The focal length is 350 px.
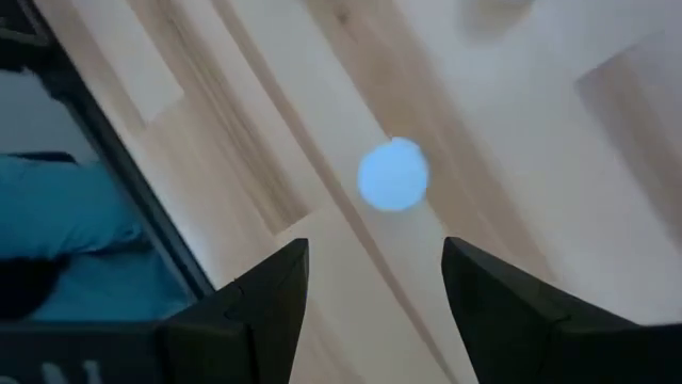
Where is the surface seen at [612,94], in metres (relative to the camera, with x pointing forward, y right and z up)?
(0.167, 0.129, 0.049)

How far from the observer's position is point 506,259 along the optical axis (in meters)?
0.19

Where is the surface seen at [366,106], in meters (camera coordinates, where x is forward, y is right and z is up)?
(0.190, 0.011, 0.048)

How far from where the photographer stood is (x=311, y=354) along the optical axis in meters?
0.22

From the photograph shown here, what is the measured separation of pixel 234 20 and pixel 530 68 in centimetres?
16.1

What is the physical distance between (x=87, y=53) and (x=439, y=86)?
0.22 m

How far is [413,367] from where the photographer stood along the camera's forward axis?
0.21m

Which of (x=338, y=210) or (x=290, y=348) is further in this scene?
(x=338, y=210)

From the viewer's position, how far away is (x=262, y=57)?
19.6 centimetres

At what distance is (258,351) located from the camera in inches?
2.50

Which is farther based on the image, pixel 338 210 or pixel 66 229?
pixel 66 229

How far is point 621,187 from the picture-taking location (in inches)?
6.76

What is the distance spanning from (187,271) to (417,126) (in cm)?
17.1

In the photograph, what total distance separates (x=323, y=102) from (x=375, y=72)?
33 millimetres

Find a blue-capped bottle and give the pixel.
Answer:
(391, 174)

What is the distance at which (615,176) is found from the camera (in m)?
0.17

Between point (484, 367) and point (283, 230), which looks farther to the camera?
point (283, 230)

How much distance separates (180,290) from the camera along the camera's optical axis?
0.23m
